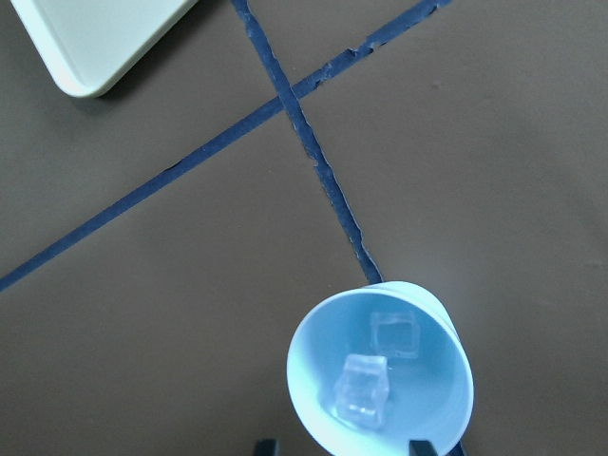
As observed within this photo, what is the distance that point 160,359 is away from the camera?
0.321 m

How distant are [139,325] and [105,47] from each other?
207 millimetres

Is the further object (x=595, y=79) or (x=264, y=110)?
(x=264, y=110)

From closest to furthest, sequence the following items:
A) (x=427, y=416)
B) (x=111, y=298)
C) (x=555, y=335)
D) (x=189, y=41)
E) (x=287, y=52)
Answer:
(x=427, y=416) → (x=555, y=335) → (x=287, y=52) → (x=189, y=41) → (x=111, y=298)

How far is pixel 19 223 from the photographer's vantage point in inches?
14.34

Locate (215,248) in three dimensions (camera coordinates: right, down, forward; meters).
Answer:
(-0.062, 0.015, 0.300)

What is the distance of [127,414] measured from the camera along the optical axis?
0.334 metres

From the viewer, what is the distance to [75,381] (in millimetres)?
351

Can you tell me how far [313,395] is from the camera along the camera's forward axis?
0.664 feet

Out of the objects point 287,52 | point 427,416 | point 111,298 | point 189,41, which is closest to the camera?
point 427,416

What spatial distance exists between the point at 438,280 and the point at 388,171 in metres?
0.069

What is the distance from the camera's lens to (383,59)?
10.03 inches

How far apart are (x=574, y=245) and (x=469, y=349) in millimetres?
78

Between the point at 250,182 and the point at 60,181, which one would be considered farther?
the point at 60,181

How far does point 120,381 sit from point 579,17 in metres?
0.376

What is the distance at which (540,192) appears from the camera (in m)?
0.230

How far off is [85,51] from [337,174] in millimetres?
220

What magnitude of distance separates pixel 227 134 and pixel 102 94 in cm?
10.7

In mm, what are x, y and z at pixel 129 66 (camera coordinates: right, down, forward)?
(-124, -113, 310)

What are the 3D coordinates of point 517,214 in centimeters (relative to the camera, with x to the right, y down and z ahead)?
(11.3, -0.7, 23.5)

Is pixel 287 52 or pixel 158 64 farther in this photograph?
pixel 158 64

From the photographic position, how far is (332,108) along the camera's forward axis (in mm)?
267

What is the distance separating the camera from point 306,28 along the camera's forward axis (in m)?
0.270
